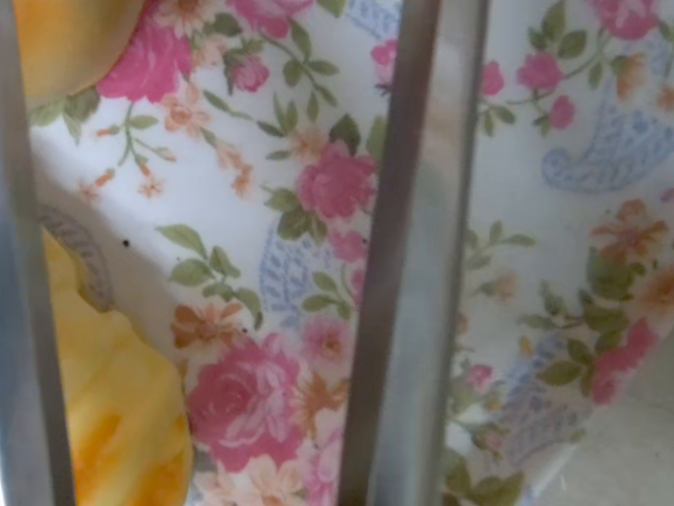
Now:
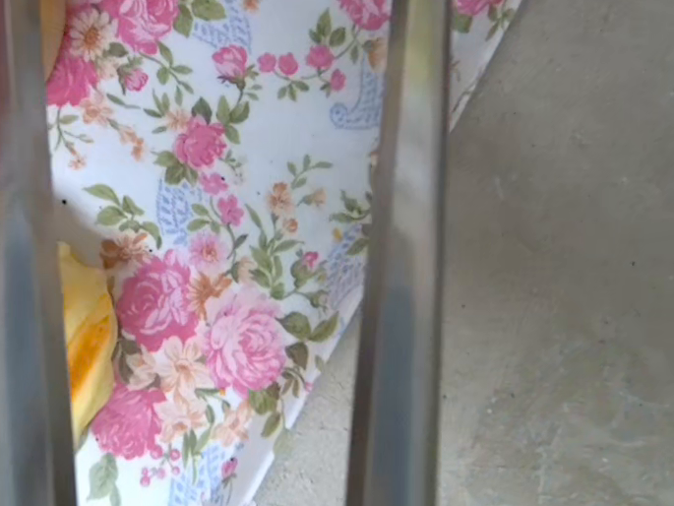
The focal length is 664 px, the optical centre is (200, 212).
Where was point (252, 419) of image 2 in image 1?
out of view
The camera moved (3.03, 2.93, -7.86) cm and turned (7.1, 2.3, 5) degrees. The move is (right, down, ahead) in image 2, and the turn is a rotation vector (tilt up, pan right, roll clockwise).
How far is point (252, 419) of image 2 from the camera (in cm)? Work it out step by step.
Match in image 1: out of view, so can't triangulate
Depth by eye ≈ 23.2 cm
